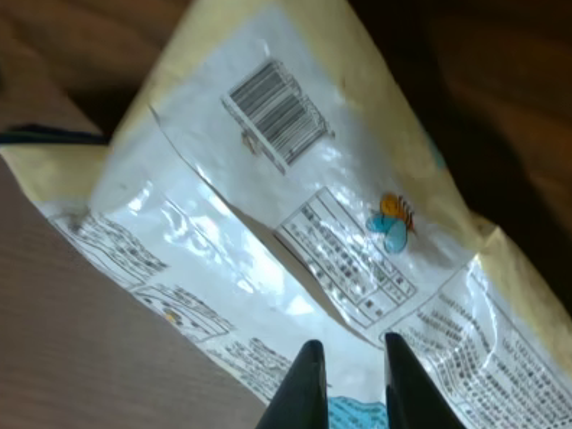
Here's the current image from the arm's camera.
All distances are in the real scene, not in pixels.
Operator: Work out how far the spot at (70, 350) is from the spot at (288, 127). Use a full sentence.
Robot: The Euclidean distance from the spot at (70, 350) to the spot at (288, 127) measures 157 mm.
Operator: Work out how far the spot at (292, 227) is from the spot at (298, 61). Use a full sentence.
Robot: The Euclidean distance from the spot at (292, 227) to the spot at (298, 61) measures 47 mm.
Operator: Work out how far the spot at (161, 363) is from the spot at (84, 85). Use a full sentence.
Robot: The Euclidean distance from the spot at (161, 363) to the spot at (84, 85) measures 121 mm.
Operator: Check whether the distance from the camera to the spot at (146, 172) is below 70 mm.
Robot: no
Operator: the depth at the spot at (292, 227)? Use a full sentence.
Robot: From where the picture was taken, the spot at (292, 227) is about 139 mm away.
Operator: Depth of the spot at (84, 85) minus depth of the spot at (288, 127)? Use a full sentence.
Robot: Relative to the camera, the spot at (84, 85) is deeper than the spot at (288, 127) by 50 mm.
